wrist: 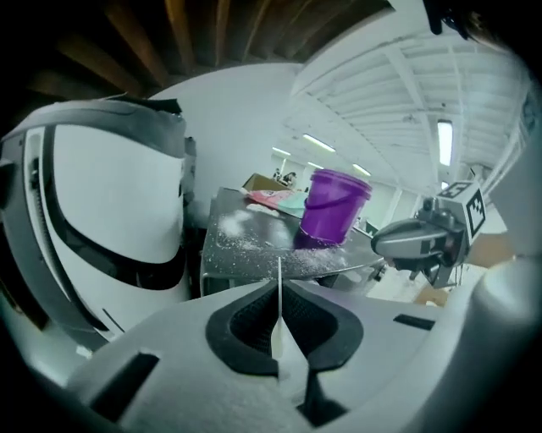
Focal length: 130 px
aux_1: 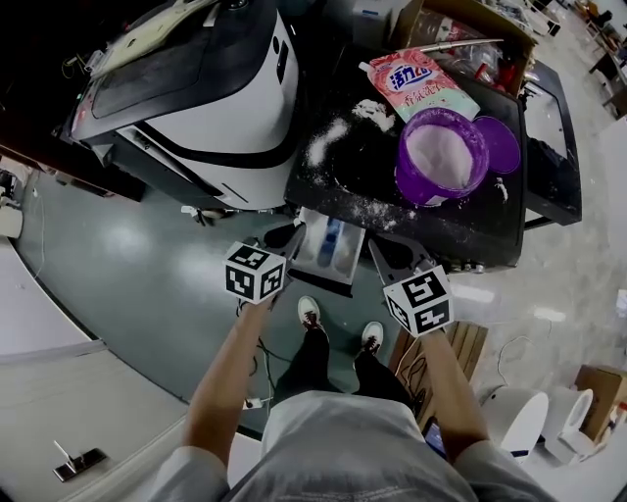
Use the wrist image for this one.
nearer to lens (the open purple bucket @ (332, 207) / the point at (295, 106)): open purple bucket @ (332, 207)
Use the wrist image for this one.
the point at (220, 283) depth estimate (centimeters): 13
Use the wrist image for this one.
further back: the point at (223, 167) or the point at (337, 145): point at (337, 145)
